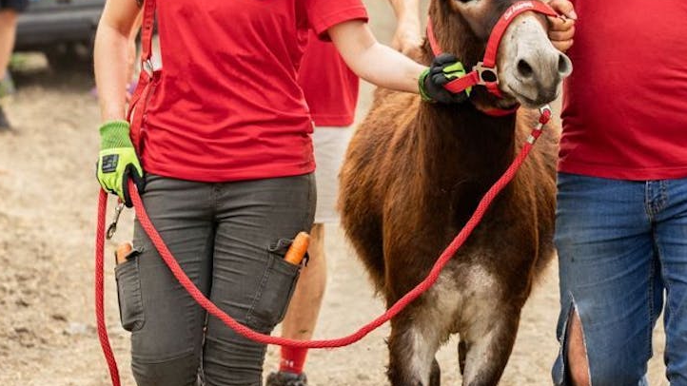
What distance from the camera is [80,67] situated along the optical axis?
26283 mm

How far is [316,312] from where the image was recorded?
436 inches

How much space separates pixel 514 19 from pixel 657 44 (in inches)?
21.0

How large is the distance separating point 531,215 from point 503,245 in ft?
0.66

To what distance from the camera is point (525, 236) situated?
29.0ft

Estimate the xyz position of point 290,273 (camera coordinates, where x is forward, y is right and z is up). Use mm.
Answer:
(8473, -136, -207)

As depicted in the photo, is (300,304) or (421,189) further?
(300,304)

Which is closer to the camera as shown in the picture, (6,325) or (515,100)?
(515,100)

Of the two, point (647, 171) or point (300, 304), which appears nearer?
point (647, 171)

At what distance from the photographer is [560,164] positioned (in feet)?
28.0

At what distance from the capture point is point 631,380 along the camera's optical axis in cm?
842

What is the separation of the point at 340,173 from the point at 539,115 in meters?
1.97

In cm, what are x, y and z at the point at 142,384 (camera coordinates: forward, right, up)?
(823, -50, -48)

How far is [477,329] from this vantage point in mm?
8906

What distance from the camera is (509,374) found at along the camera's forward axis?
12626 mm

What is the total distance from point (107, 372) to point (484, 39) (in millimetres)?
4840

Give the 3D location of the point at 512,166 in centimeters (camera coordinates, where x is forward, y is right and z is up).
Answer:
(844, 44, 7)

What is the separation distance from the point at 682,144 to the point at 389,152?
1.59m

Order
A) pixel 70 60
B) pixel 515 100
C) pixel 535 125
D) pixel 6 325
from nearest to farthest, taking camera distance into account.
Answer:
pixel 515 100
pixel 535 125
pixel 6 325
pixel 70 60

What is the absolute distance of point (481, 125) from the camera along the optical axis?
330 inches

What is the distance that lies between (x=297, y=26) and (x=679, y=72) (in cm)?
117

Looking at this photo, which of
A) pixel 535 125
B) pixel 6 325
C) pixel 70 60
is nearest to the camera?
pixel 535 125

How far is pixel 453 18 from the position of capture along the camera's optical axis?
27.2 feet
